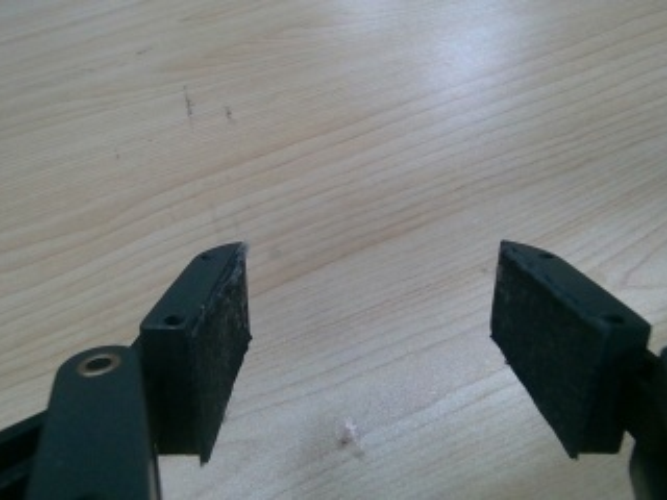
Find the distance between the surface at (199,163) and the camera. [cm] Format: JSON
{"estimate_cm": 23.1}
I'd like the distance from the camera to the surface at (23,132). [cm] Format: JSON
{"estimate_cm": 26.2}
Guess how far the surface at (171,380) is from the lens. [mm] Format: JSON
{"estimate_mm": 73}
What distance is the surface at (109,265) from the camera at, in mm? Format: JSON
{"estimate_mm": 200}
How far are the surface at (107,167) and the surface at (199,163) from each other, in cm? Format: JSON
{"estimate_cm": 5.1}
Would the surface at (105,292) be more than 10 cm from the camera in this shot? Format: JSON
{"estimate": true}
